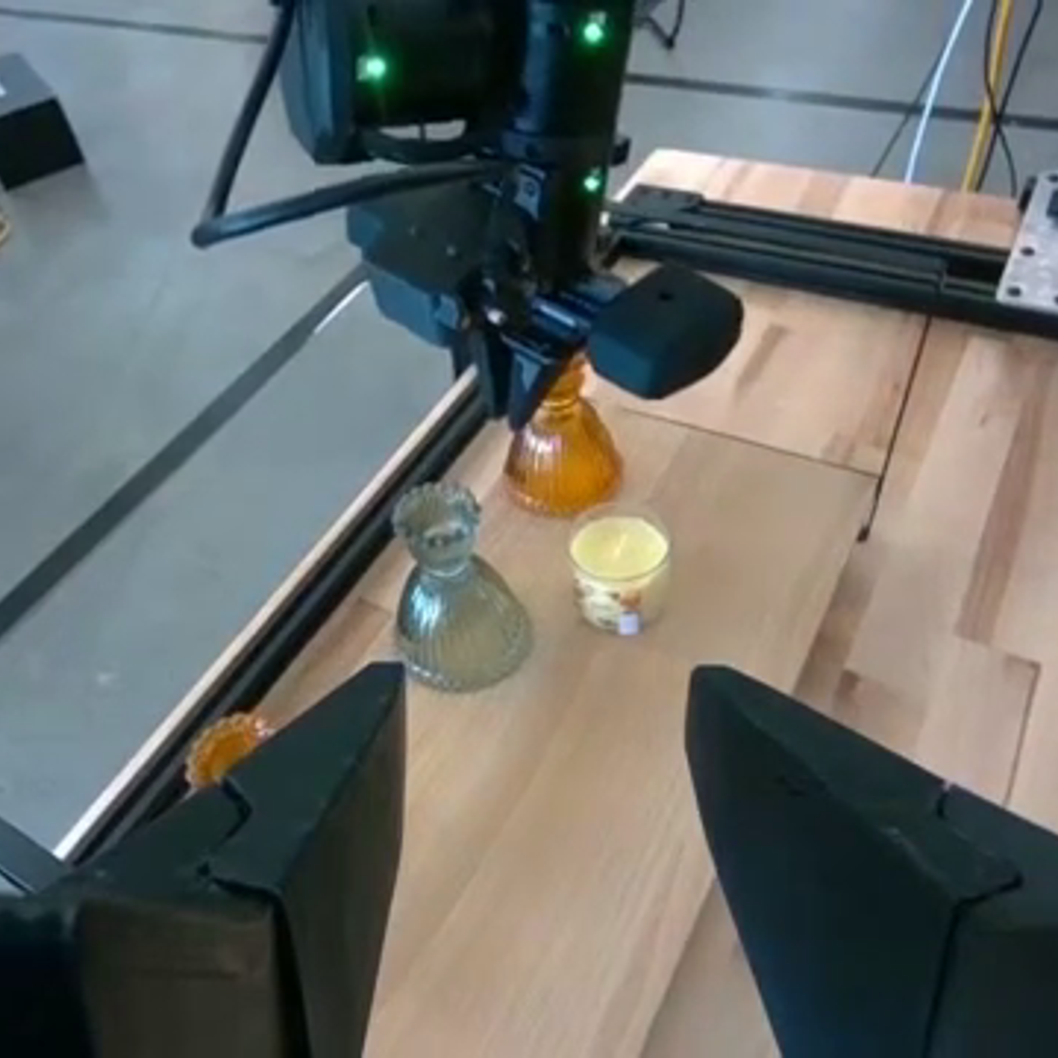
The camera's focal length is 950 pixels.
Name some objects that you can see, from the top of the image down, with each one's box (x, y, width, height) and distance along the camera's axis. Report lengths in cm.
wooden board: [591, 150, 402, 323]; 65.5 cm
wooden board: [262, 411, 608, 647]; 39.5 cm
clear glass vase: [394, 482, 138, 212]; 45.4 cm
yellow candle jar: [570, 503, 100, 132]; 46.2 cm

